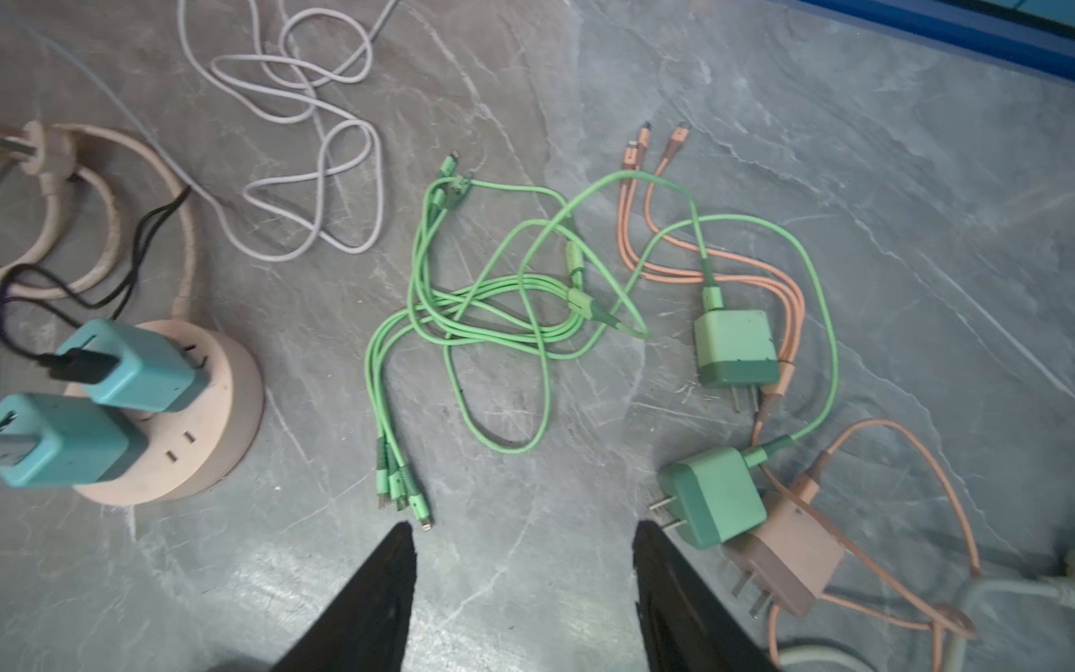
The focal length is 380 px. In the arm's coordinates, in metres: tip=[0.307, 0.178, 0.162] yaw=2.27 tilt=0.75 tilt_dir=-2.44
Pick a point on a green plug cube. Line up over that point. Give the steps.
Green plug cube: at (714, 500)
Spot straight below the gripper: (522, 480)
Error right in the image: about 0.110 m
Error up in the image: about -0.009 m
Image right, in the arm's axes = (cos(yaw), sin(yaw)) = (cos(2.27), sin(2.27)) = (-0.644, 0.765)
Image up, in the arm's axes = (-sin(yaw), cos(yaw)) = (-0.765, -0.644)
Move = error right * image right + error up * image up = 0.110 * (-0.644, 0.765) + (-0.009) * (-0.765, -0.644) = (-0.064, 0.090) m
New position = tip + move = (0.307, 0.178) + (-0.064, 0.090) = (0.243, 0.268) m
Distance to move = sqrt((-0.064)^2 + 0.090^2) = 0.110 m
Already lined up (within 0.02 m)? 0.110 >= 0.02, so no
